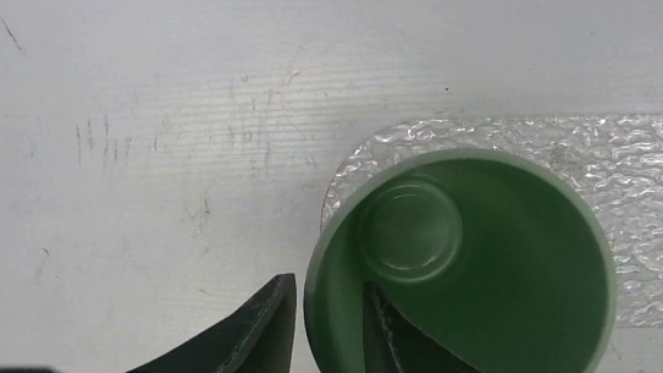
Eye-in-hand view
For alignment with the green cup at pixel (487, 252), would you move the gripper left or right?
right

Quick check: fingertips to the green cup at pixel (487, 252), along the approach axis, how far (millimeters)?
49

